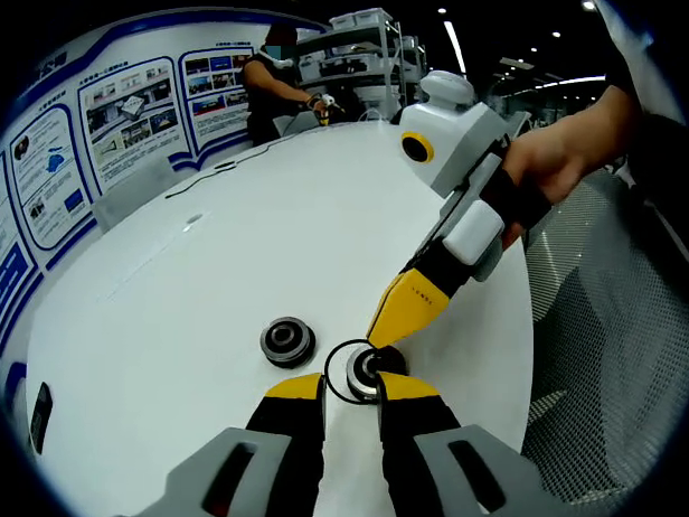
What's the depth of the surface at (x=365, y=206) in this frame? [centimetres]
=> 38.1
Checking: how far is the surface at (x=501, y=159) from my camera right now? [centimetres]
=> 11.8
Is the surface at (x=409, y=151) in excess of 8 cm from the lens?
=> Yes
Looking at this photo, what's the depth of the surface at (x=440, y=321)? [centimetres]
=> 19.3
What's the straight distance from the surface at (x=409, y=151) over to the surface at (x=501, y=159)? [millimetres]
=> 69
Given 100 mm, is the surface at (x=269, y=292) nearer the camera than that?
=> No
